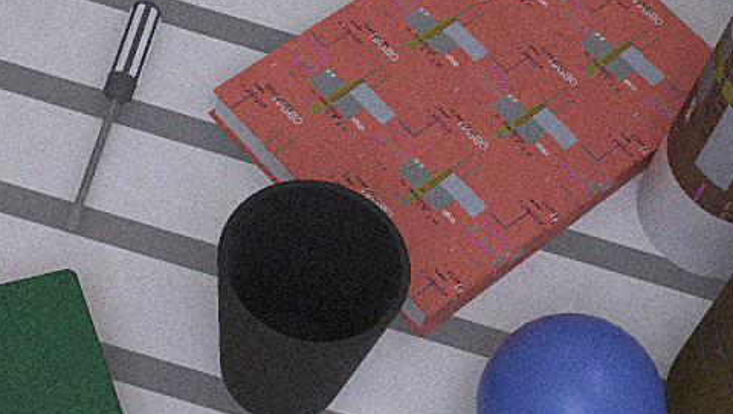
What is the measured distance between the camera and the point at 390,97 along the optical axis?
0.774 m

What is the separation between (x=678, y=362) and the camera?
0.731m

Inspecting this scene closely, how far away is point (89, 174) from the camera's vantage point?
741mm

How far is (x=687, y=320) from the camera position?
0.765 m

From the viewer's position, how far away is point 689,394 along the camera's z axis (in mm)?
715

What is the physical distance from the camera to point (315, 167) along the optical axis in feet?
2.463
